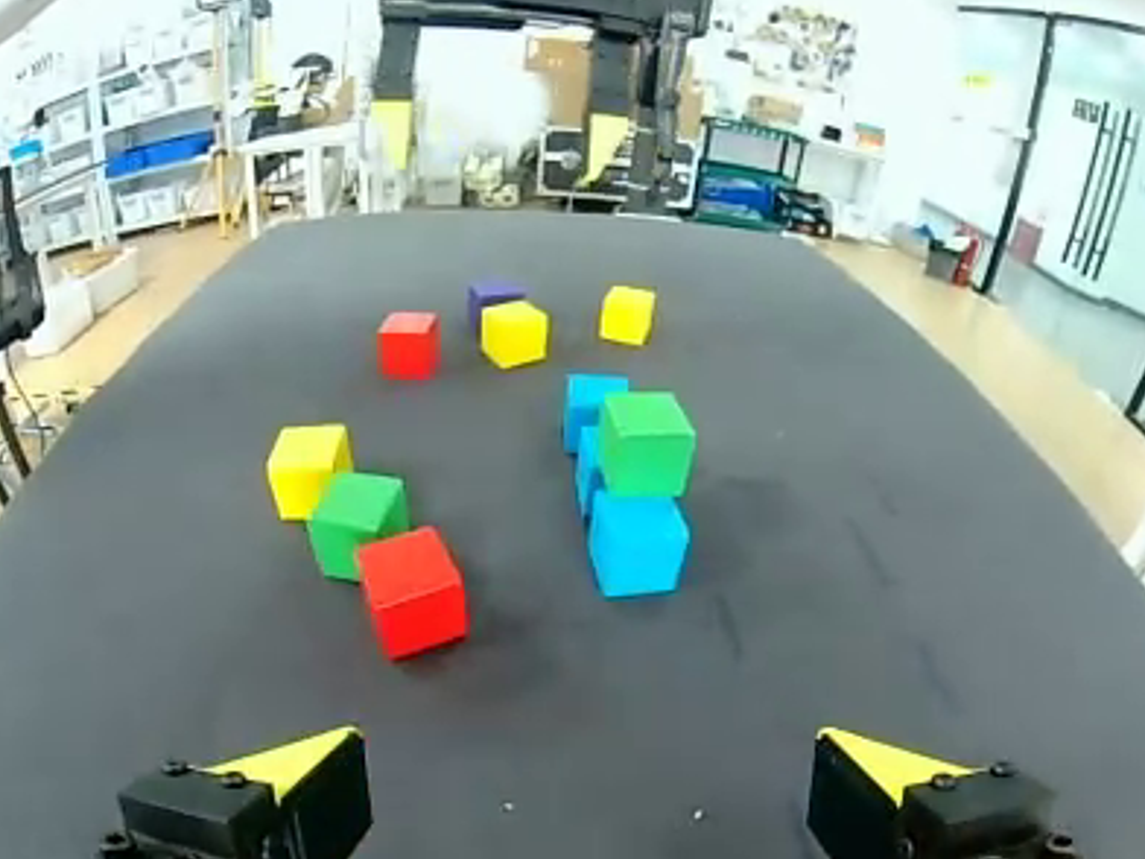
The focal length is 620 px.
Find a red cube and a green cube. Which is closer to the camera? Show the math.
Red cube: pixel (407, 571), depth ≈ 19.7 cm
Green cube: pixel (646, 439), depth ≈ 21.9 cm
Compare the depths: 19.7 < 21.9
Closer: red cube
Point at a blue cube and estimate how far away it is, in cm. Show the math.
Position in the image: (635, 541)
Endpoints: (639, 501), (639, 594)
Span in pixels = 594 - 501 = 93 px
True span ≈ 3.6 cm
Depth = focal length · true span / span in pixels = 620 · 3.6 / 93 = 24.0 cm
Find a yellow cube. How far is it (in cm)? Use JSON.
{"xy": [311, 454], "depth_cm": 23.7}
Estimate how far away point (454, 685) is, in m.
0.199
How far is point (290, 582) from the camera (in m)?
0.222
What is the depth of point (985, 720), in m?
0.205
